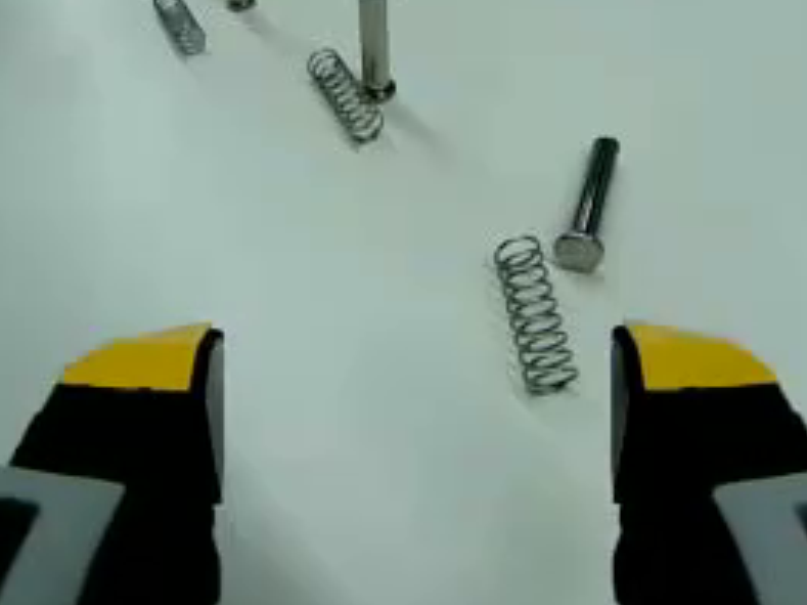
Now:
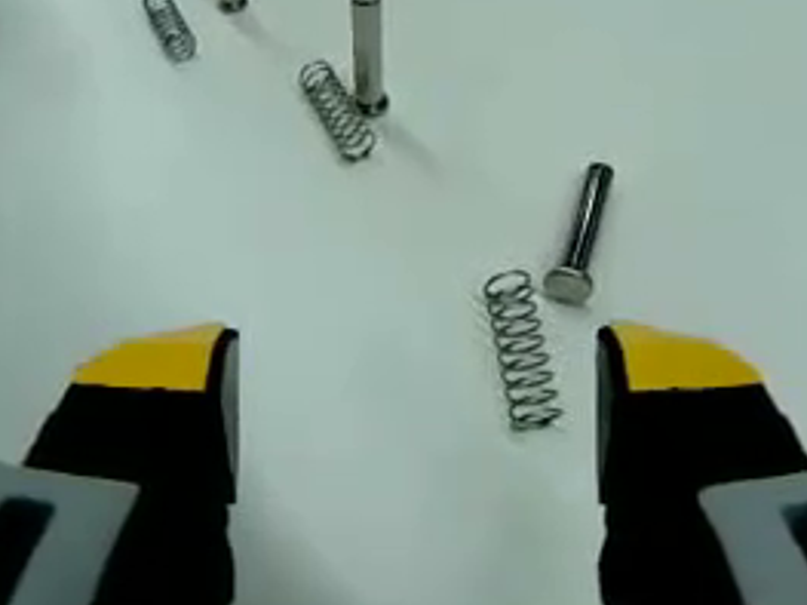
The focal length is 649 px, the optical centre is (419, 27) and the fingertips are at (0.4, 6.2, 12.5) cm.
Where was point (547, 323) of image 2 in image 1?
[559, 289]
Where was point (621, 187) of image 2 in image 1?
[626, 162]
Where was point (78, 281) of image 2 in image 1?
[82, 270]
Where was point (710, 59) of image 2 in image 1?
[710, 46]
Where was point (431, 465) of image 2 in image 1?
[437, 447]
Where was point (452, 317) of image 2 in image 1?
[461, 286]
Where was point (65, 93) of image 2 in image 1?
[73, 91]
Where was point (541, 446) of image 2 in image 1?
[556, 411]
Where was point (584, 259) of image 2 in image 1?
[593, 225]
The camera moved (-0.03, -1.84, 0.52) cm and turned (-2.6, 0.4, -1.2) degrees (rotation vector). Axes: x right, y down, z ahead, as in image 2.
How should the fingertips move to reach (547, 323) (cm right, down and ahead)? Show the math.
In image 1: (559, 289)
Lens distortion: too large to triangulate
Estimated depth ≈ 19.3 cm
Right of the camera ≈ 4.2 cm
Down from the camera ≈ 9.7 cm
Offset = (right, down, depth) − fingertips = (4.2, 9.7, 19.3) − (0.4, 6.2, 12.5) = (3.8, 3.5, 6.8) cm
Would closing now pinch that exact spot? no
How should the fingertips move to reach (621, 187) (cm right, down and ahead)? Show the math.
In image 1: (626, 162)
Lens distortion: small
Corrected for the turn = (626, 162) rotated by (2.6, -0.4, 1.2) degrees = (617, 135)
Shift in y = 135 − 187 = -52 px
Pixels from centre = 135 − 27 = 108 px
Depth = (focal length × move down − pixels from centre × move ahead) / shift = (649 × (-1.84) − 108 × 0.52) / (-52) = (-1194.16 − 56.16) / (-52) = -1250.32 / (-52) = 24.0 cm
Right of the camera ≈ 7.9 cm
Down from the camera ≈ 6.3 cm
Offset = (right, down, depth) − fingertips = (7.9, 6.3, 24.0) − (0.4, 6.2, 12.5) = (7.5, 0.1, 11.5) cm
Would closing now pinch that exact spot? no
